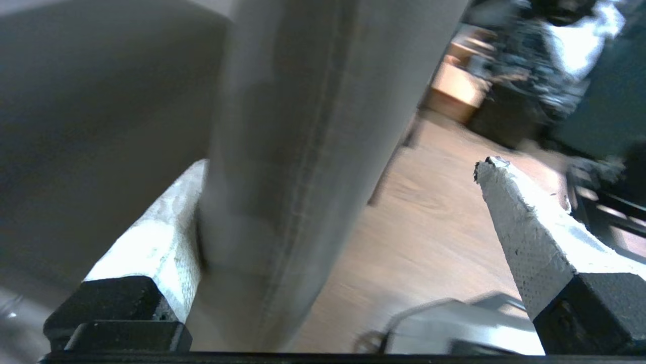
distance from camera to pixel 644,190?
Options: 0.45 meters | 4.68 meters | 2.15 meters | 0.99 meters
0.45 meters
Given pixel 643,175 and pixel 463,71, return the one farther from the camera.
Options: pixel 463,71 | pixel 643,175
pixel 463,71
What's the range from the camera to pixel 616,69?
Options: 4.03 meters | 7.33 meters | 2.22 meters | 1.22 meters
1.22 meters
